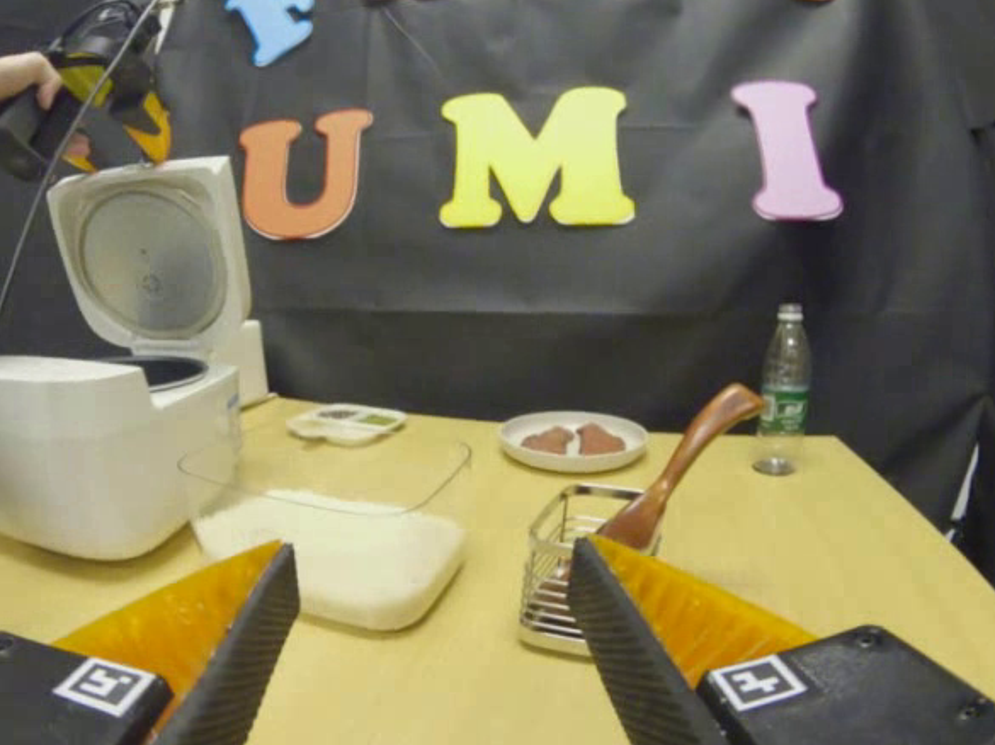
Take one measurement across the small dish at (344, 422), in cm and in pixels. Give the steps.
True span ≈ 18.6 cm
Opposite edges: (288, 425), (405, 425)
Span in the image = 405 - 288 = 117 px
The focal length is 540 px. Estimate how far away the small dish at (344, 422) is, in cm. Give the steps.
Depth = focal length · true span / span in the image = 540 · 18.6 / 117 = 85.8 cm
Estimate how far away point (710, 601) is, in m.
0.097
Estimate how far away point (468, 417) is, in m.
1.002
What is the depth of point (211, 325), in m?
0.592
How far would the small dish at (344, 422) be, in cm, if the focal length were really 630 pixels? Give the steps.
Depth = focal length · true span / span in the image = 630 · 18.6 / 117 = 100.2 cm
